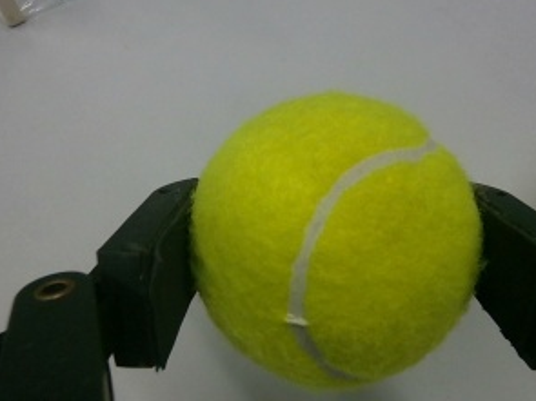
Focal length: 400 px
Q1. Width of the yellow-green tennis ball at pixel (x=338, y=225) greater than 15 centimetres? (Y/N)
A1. N

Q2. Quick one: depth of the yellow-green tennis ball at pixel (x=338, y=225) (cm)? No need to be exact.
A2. 7 centimetres

